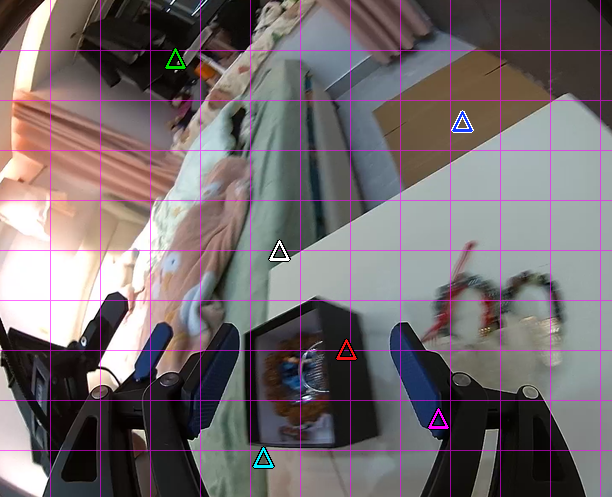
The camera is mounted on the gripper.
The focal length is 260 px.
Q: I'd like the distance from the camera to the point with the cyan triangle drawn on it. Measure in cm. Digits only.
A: 23.5
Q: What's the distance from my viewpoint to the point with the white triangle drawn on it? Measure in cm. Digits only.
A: 41.7
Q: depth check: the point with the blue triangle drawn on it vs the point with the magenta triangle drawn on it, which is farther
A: point with the blue triangle drawn on it
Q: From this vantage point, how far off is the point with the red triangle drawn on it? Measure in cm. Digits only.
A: 18.2
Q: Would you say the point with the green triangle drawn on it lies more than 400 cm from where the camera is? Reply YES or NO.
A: NO
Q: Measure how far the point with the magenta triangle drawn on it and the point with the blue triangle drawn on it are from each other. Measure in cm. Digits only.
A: 95.6
